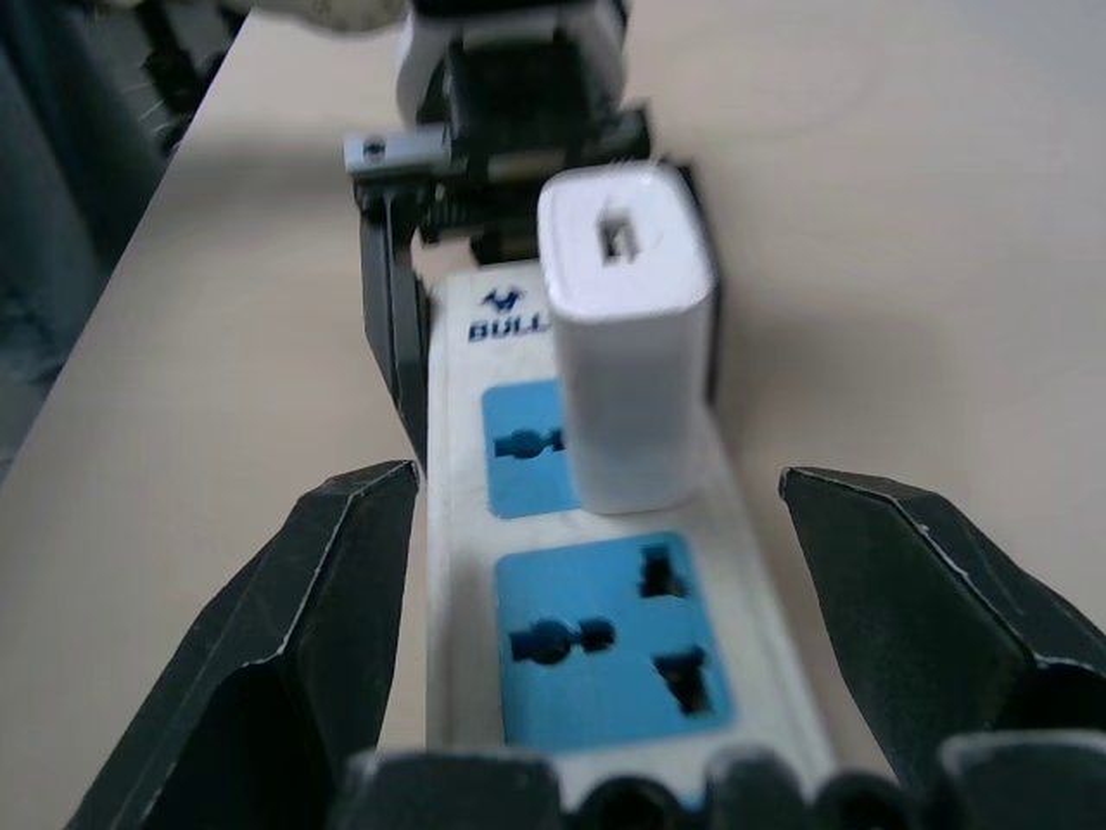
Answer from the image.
**Question:** How wide is the white block, for grasping purposes? No need to be exact. Write numbers in words.
**Answer:** two centimetres

**Question:** What's the depth to the white block? No need to be exact. Write numbers in words.
**Answer:** ten centimetres

**Question:** If you measured the white block with a tape, what would you get along its longest side? No need to be exact. Write numbers in words.
**Answer:** six centimetres

